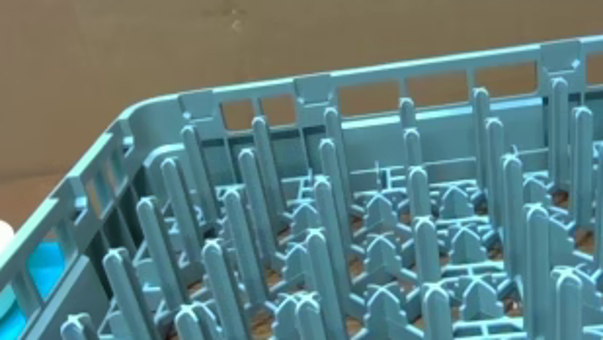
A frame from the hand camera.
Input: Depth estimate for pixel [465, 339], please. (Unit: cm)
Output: Approximately 33.7 centimeters
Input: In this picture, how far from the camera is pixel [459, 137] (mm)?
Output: Approximately 482 millimeters
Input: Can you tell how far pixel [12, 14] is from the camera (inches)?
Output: Approximately 24.2 inches
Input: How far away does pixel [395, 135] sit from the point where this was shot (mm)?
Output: Approximately 491 millimeters
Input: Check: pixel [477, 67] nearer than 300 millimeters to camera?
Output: No
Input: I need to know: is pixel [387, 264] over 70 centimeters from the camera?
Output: No
